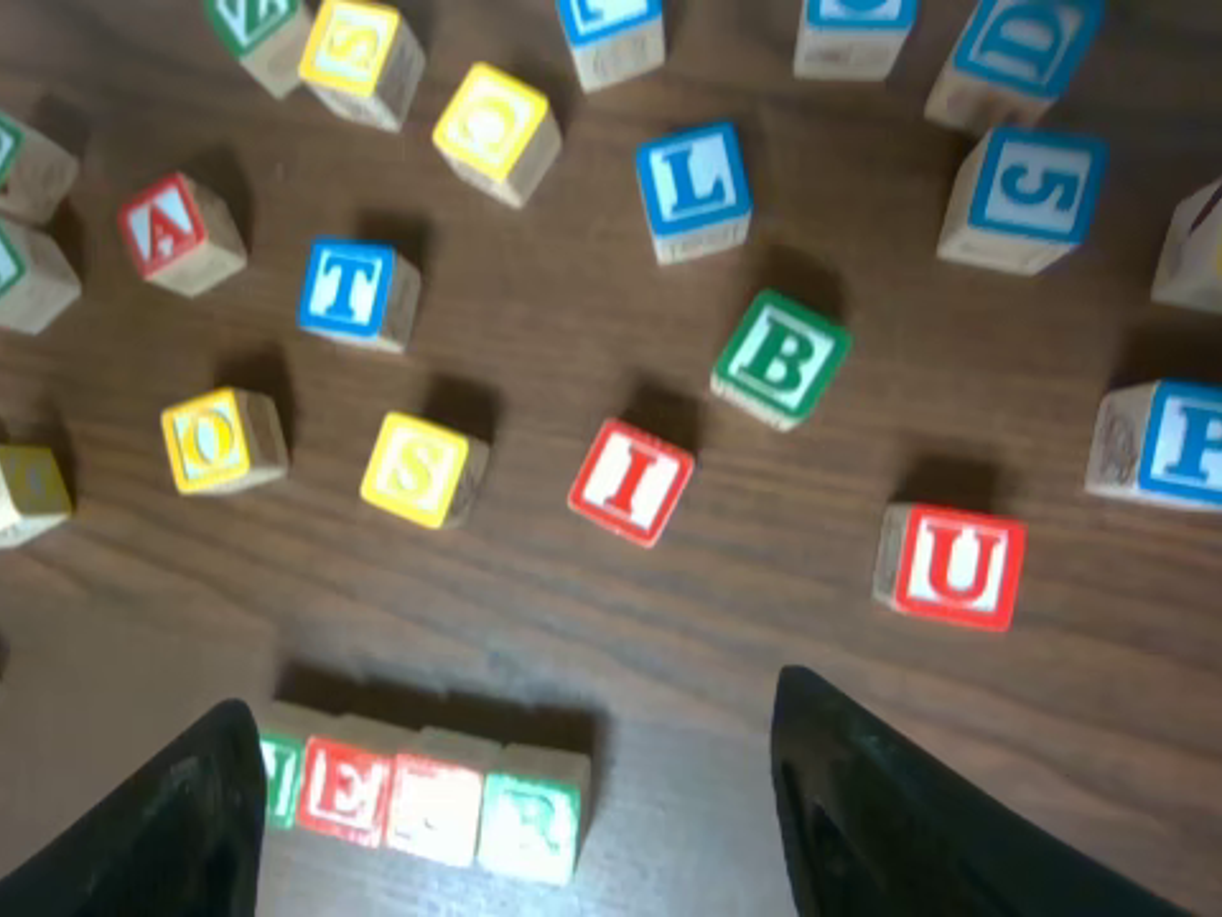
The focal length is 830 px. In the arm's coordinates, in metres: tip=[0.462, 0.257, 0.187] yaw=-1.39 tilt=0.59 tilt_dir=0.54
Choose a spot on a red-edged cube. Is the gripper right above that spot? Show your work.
Red-edged cube: pixel (637, 469)
Where the gripper would land: (624, 625)
Error right in the image ≈ 0.008 m
Error up in the image ≈ 0.048 m
Image right, in the arm's axes = (cos(yaw), sin(yaw)) = (cos(-1.39), sin(-1.39)) = (0.180, -0.984)
Image up, in the arm's axes = (-sin(yaw), cos(yaw)) = (0.984, 0.180)
Move = error right × image right + error up × image up = 0.008 × (0.180, -0.984) + 0.048 × (0.984, 0.180) = (0.049, 0.001) m
New position = tip + move = (0.462, 0.257) + (0.049, 0.001) = (0.511, 0.258) m
Length of the move = √(0.049² + 0.001²) = 0.049 m
Lined up (within 0.02 m)? 0.049 ≥ 0.02, so no
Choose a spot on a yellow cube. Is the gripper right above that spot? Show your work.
Yellow cube: pixel (428, 462)
Where the gripper would land: (624, 625)
Error right in the image ≈ -0.059 m
Error up in the image ≈ 0.052 m
Image right, in the arm's axes = (cos(yaw), sin(yaw)) = (cos(-1.39), sin(-1.39)) = (0.180, -0.984)
Image up, in the arm's axes = (-sin(yaw), cos(yaw)) = (0.984, 0.180)
Move = error right × image right + error up × image up = -0.059 × (0.180, -0.984) + 0.052 × (0.984, 0.180) = (0.041, 0.067) m
New position = tip + move = (0.462, 0.257) + (0.041, 0.067) = (0.503, 0.324) m
Length of the move = √(0.041² + 0.067²) = 0.079 m
Lined up (within 0.02 m)? 0.079 ≥ 0.02, so no
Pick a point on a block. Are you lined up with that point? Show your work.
Block: pixel (1187, 436)
Where the gripper would land: (624, 625)
Error right in the image ≈ 0.151 m
Error up in the image ≈ 0.055 m
Image right, in the arm's axes = (cos(yaw), sin(yaw)) = (cos(-1.39), sin(-1.39)) = (0.180, -0.984)
Image up, in the arm's axes = (-sin(yaw), cos(yaw)) = (0.984, 0.180)
Move = error right × image right + error up × image up = 0.151 × (0.180, -0.984) + 0.055 × (0.984, 0.180) = (0.081, -0.139) m
New position = tip + move = (0.462, 0.257) + (0.081, -0.139) = (0.543, 0.118) m
Length of the move = √(0.081² + (-0.139)²) = 0.161 m
Lined up (within 0.02 m)? 0.161 ≥ 0.02, so no
